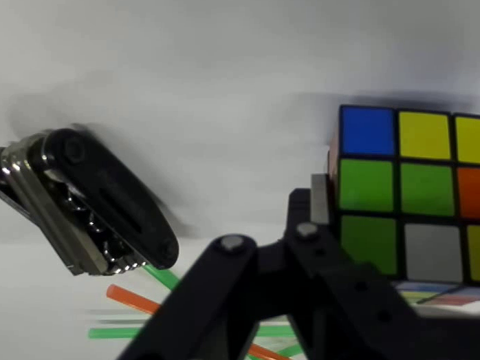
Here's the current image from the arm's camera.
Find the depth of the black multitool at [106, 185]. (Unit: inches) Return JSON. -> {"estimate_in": 8}
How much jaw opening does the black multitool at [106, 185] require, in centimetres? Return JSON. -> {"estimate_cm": 4}
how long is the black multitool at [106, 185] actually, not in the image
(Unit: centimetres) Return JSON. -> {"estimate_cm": 8}
